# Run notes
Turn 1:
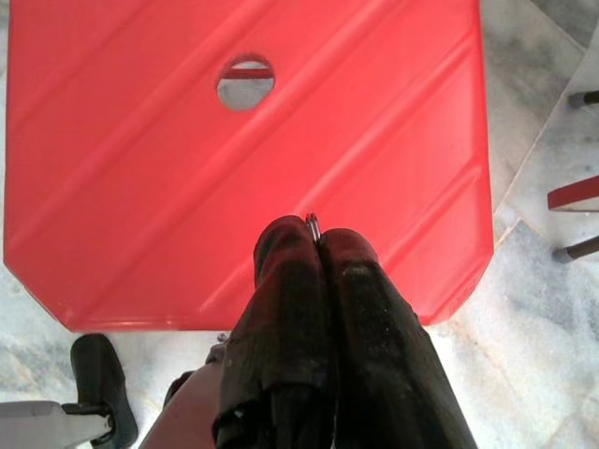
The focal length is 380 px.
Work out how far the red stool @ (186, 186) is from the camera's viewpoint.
18.7 centimeters
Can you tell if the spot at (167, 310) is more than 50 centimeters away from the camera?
No
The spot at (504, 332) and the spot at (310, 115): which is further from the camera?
The spot at (504, 332)
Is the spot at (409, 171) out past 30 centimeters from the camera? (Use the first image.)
No
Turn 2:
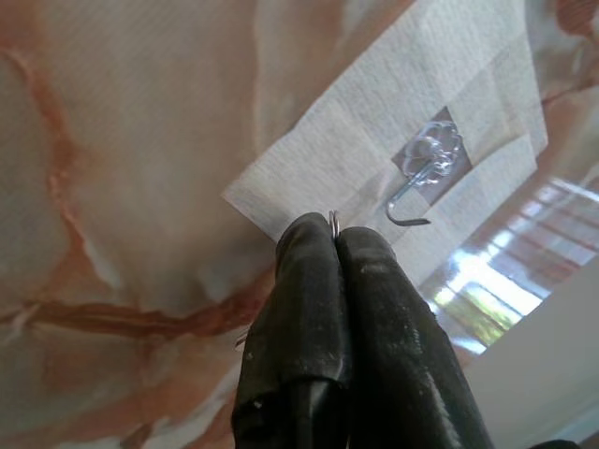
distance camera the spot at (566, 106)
14.7 centimeters
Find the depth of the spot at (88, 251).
9.7 centimeters
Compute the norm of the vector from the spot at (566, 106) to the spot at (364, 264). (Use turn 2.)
13.3 centimeters
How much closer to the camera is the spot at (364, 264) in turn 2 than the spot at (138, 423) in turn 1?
52.9 centimeters
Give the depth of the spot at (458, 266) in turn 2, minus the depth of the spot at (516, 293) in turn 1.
-43.4 centimeters
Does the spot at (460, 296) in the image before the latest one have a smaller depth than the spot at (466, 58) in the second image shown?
No
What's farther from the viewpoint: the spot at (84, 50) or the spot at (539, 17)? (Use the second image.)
The spot at (539, 17)
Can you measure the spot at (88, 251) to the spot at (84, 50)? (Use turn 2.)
4.9 centimeters
